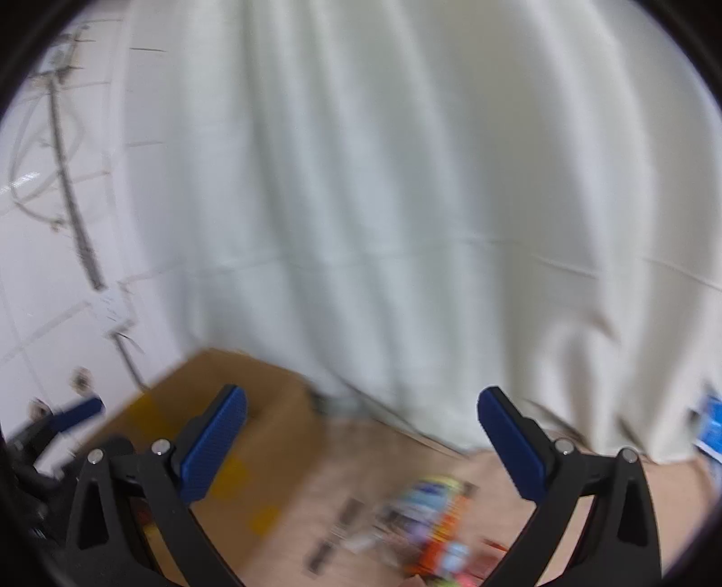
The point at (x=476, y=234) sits 29.0 cm from the camera.
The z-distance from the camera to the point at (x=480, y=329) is 34.5 cm.
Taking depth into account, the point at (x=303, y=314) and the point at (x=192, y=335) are 27.7 cm apart.
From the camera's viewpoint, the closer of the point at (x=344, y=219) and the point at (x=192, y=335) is the point at (x=344, y=219).
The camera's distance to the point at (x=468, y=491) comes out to 29.5 cm.
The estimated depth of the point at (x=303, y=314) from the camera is 36.1 cm.
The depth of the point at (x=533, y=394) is 31.6 cm.
